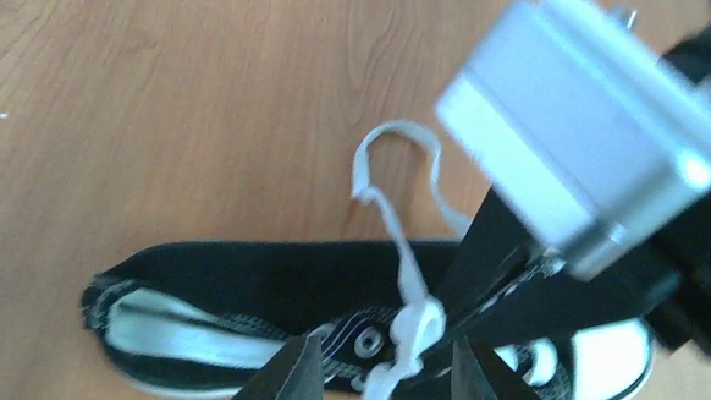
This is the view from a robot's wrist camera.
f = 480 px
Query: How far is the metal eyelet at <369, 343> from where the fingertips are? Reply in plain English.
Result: Distance from the fingertips to the metal eyelet at <369, 343>: 8 centimeters.
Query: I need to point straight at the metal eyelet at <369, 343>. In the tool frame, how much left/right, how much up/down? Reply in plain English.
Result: It's 1 centimeter to the left and 5 centimeters down in the gripper's frame.
